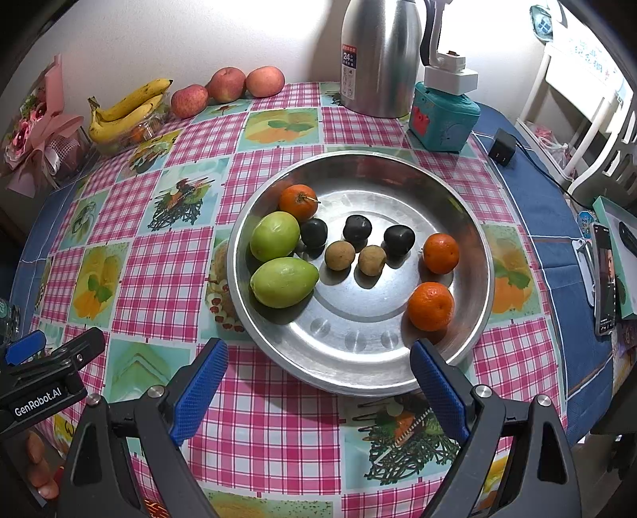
Which of the metal tray @ (474, 223) and the surface at (407, 194) is at the front, depth-wise?
Answer:
The metal tray @ (474, 223).
Which of the surface at (370, 321) and the surface at (251, 181) is at the front, depth-wise?
Answer:
The surface at (370, 321).
Which of the surface at (347, 63) and the surface at (318, 467) is at the front, depth-wise?
Answer:
The surface at (318, 467).
Which of the surface at (289, 246) and the surface at (213, 246) is at the front, depth-wise?
Answer:
The surface at (289, 246).
